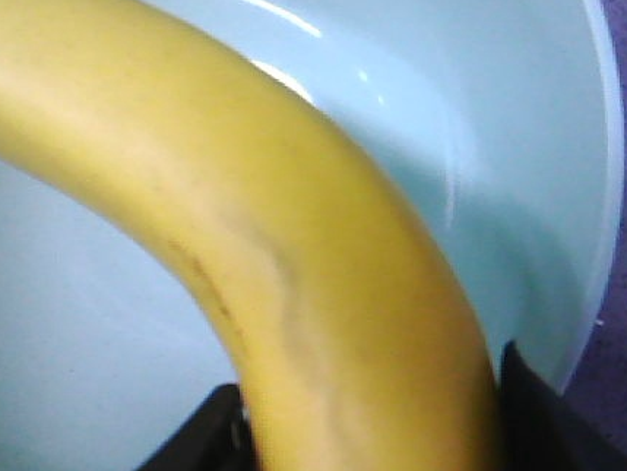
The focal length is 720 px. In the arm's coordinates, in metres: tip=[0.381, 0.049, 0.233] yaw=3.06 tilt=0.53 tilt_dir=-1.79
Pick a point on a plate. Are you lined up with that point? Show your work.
Plate: at (440, 25)
Going straight down, the gripper lands at: (380, 432)
Error right in the image: about 0.023 m
Error up in the image: about 0.099 m
Image right, in the arm's axes = (cos(yaw), sin(yaw)) = (cos(3.06), sin(3.06)) = (-0.997, 0.082)
Image up, in the arm's axes = (-sin(yaw), cos(yaw)) = (-0.082, -0.997)
Move = error right * image right + error up * image up = 0.023 * (-0.997, 0.082) + 0.099 * (-0.082, -0.997) = (-0.031, -0.097) m
New position = tip + move = (0.381, 0.049) + (-0.031, -0.097) = (0.350, -0.048) m
Length of the move = sqrt((-0.031)^2 + (-0.097)^2) = 0.102 m
Lined up (within 0.02 m)? 0.102 >= 0.02, so no
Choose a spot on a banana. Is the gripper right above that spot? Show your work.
Banana: at (339, 310)
Going straight down, the gripper lands at: (380, 432)
Error right in the image: about -0.008 m
Error up in the image: about 0.018 m
Image right, in the arm's axes = (cos(yaw), sin(yaw)) = (cos(3.06), sin(3.06)) = (-0.997, 0.082)
Image up, in the arm's axes = (-sin(yaw), cos(yaw)) = (-0.082, -0.997)
Move = error right * image right + error up * image up = -0.008 * (-0.997, 0.082) + 0.018 * (-0.082, -0.997) = (0.007, -0.019) m
New position = tip + move = (0.381, 0.049) + (0.007, -0.019) = (0.388, 0.030) m
Length of the move = sqrt(0.007^2 + (-0.019)^2) = 0.02025 m
Lined up (within 0.02 m)? 0.02025 >= 0.02, so no
